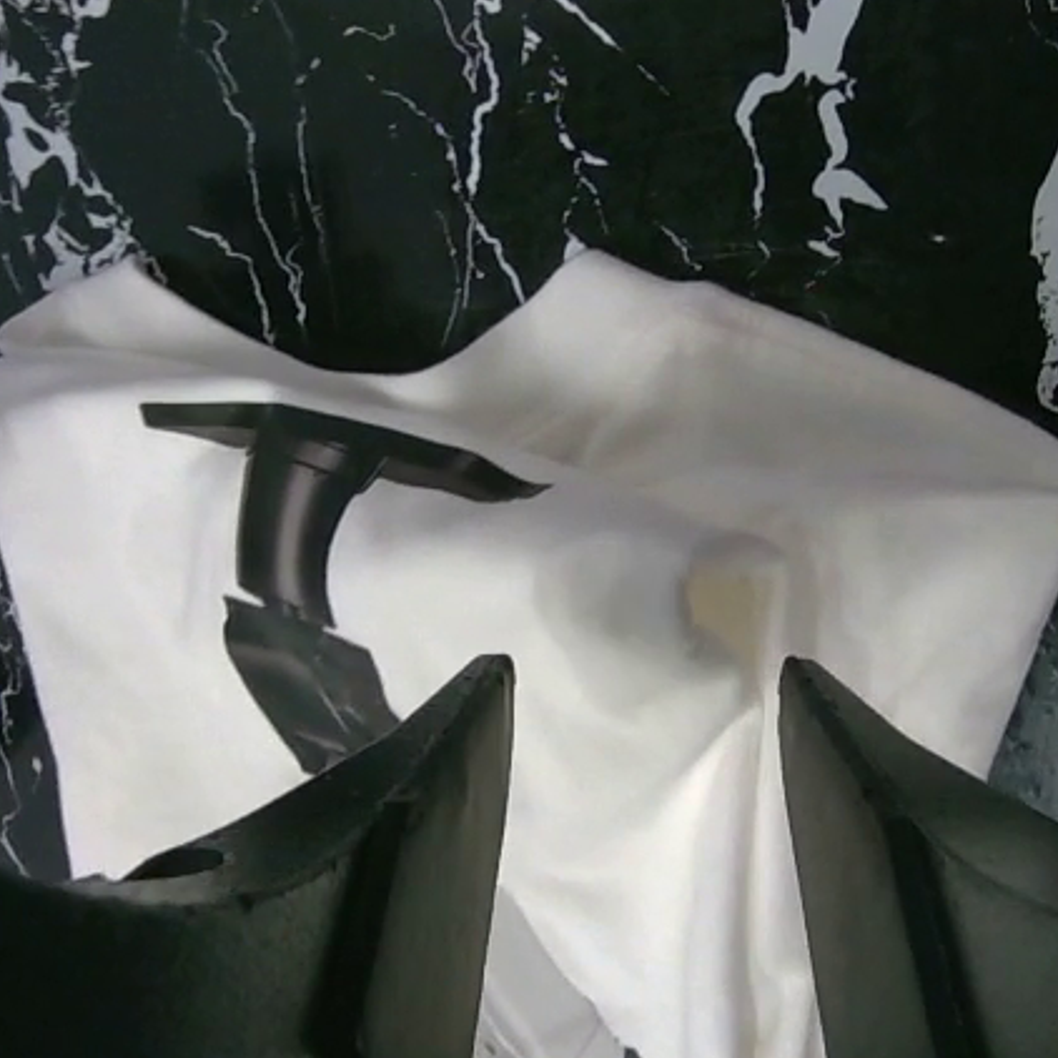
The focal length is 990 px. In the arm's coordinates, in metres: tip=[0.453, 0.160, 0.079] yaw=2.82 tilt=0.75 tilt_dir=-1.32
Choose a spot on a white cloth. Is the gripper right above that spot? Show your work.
White cloth: pixel (770, 492)
Going straight down, the gripper lands at: (703, 636)
Gap right in the picture ≈ 0.005 m
Gap up in the picture ≈ 0.023 m
Picture right, in the arm's axes = (cos(yaw), sin(yaw)) = (cos(2.82), sin(2.82)) = (-0.949, 0.316)
Picture up, in the arm's axes = (-sin(yaw), cos(yaw)) = (-0.316, -0.949)
Move = gap right × picture right + gap up × picture up = 0.005 × (-0.949, 0.316) + 0.023 × (-0.316, -0.949) = (-0.012, -0.020) m
Goal = tip + move = (0.453, 0.160) + (-0.012, -0.020) = (0.441, 0.140) m
Distance to move = √((-0.012)² + (-0.020)²) = 0.023 m
Lined up (within 0.02 m)? 0.023 ≥ 0.02, so no
